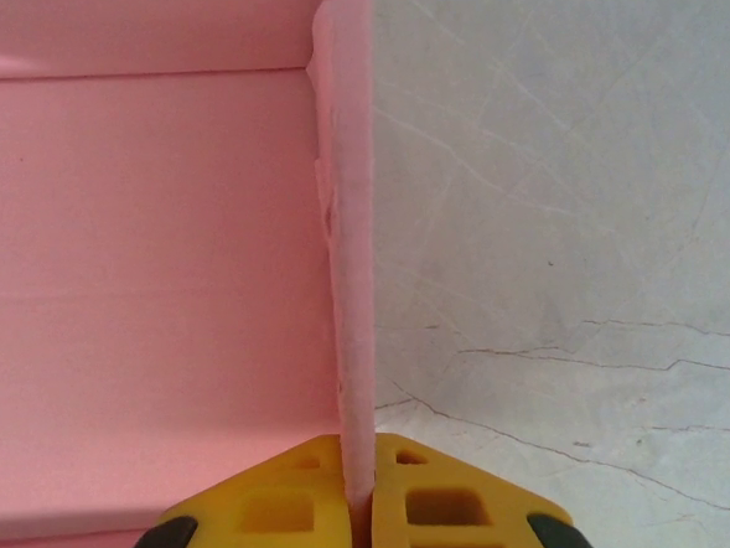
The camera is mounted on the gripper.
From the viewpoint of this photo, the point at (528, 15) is 3.7 in away.
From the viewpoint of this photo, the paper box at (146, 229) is 3.5 in away.
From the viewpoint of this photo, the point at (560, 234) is 4.1 in away.
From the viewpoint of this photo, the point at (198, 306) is 3.6 in away.
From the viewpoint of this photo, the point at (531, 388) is 4.4 in away.
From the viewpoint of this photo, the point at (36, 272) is 3.4 in away.
